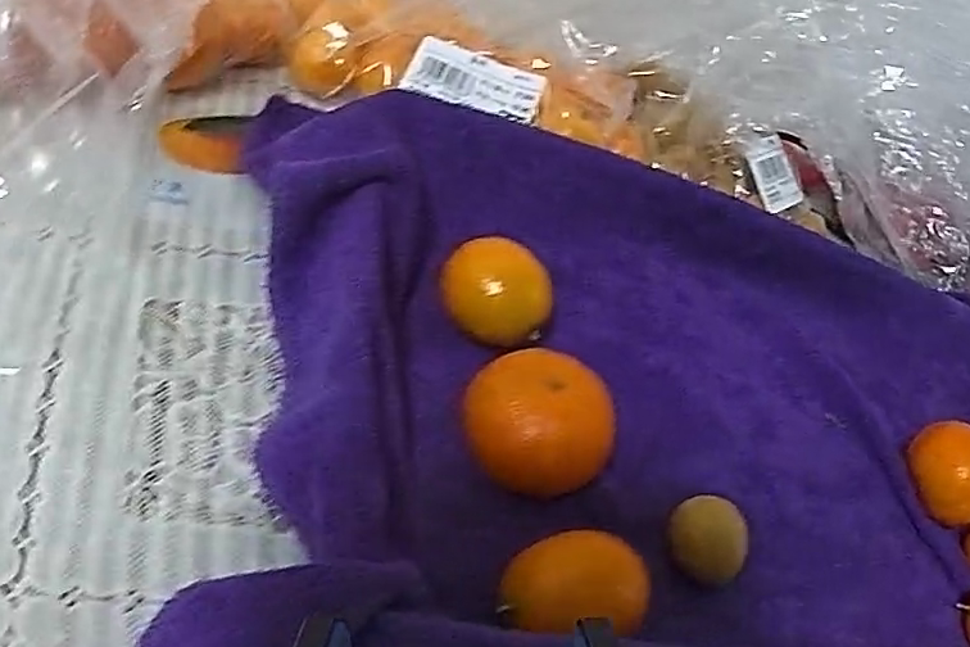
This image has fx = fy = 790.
<question>Would turning the camera to the right make the small brown-green round fruit at (708, 530) drift toward the edge of the frame?</question>
<answer>no</answer>
<question>Pushing the plush purple towel at (773, 367) from its right side in the image, would it travel toward the middle or the edge of the photo?</question>
<answer>the middle</answer>
<question>To place a cup beside the orange at (536, 414) on the side away from the small brown-green round fruit at (708, 530), should it go left or right of the orange at (536, 414) in the image?</question>
<answer>left</answer>
<question>If the robot turns its camera a little to the right, does the plush purple towel at (773, 367) move toward the middle of the view?</question>
<answer>yes</answer>
<question>Rejecting the object shown higher in the frame, which of the orange at (536, 414) or the small brown-green round fruit at (708, 530) would be chosen?</question>
<answer>the small brown-green round fruit</answer>
